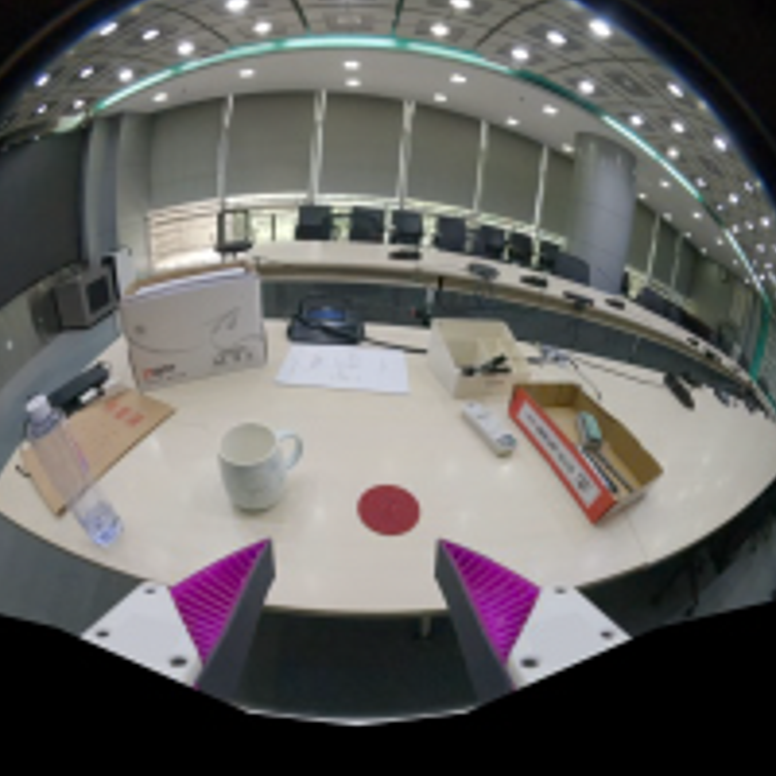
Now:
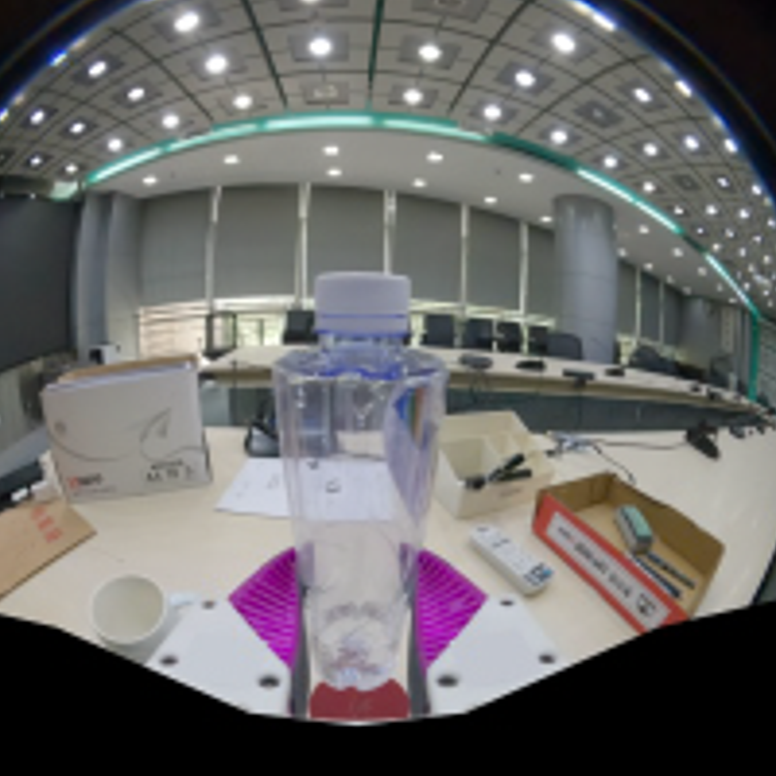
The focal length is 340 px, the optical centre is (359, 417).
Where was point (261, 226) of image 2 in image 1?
[275, 129]
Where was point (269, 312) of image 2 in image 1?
[281, 207]
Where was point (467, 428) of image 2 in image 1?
[465, 331]
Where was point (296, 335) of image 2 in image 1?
[308, 230]
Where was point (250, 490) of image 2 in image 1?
[298, 369]
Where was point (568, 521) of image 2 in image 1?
[534, 411]
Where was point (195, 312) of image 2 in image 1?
[206, 210]
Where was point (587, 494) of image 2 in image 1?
[555, 397]
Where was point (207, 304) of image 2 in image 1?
[218, 202]
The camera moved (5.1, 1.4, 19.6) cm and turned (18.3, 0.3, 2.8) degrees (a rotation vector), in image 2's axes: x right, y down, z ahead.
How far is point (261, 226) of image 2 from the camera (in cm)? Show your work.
Same point in image 1: (275, 129)
Lens distortion: too large to triangulate
Estimated depth ≈ 443.4 cm
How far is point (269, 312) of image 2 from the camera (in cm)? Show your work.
Same point in image 1: (281, 207)
Lens distortion: too large to triangulate
Estimated depth ≈ 483.8 cm
